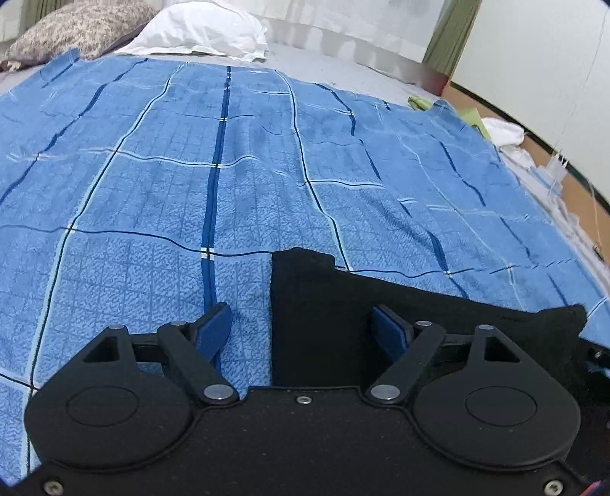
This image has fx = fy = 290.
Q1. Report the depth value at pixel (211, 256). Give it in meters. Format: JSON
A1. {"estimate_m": 0.179}

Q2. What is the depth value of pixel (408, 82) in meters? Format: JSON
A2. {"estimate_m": 1.480}

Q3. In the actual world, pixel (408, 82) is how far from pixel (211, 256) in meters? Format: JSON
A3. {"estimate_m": 1.775}

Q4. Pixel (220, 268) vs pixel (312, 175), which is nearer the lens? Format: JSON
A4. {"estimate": "pixel (220, 268)"}

